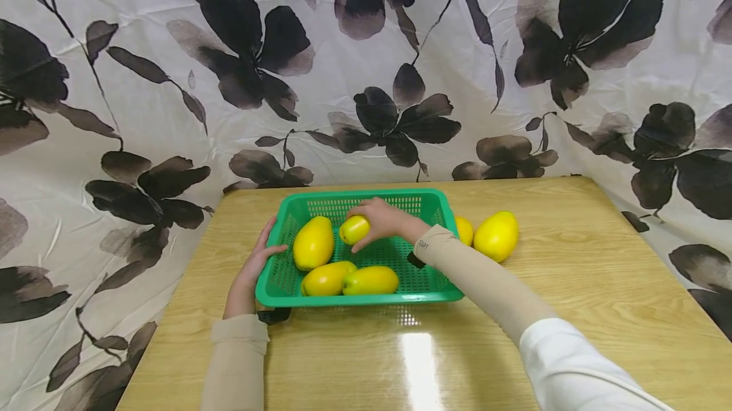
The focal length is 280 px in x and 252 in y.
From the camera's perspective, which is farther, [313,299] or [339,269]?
[339,269]

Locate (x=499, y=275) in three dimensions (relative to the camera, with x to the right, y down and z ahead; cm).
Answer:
(15.3, 9.8, 34.1)

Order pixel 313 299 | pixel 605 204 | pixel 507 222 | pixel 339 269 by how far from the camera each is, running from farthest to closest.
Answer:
pixel 605 204 > pixel 507 222 > pixel 339 269 > pixel 313 299

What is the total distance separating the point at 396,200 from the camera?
0.646 m

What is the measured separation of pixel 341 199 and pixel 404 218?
0.677ft

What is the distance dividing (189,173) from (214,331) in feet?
1.290

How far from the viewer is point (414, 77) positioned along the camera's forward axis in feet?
1.769

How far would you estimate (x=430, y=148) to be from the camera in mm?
676

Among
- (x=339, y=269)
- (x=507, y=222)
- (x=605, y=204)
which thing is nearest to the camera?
(x=339, y=269)

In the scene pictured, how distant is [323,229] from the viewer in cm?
58.7

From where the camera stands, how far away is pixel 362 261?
586 millimetres

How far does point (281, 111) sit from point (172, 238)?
36.8 centimetres

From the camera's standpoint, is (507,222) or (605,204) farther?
(605,204)

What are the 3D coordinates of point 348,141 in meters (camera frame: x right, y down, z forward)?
(-0.065, -0.166, 0.658)

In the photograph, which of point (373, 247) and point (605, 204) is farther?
point (605, 204)

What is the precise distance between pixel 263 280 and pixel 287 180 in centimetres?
37.2

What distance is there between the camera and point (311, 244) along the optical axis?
542 millimetres

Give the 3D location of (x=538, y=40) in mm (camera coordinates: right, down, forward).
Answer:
(293, -329, 502)

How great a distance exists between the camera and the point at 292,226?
0.581m

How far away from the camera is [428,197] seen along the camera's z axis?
598 mm

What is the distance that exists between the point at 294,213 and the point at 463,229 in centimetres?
35.7

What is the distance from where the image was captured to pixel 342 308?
0.525 meters

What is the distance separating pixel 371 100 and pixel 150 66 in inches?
15.12
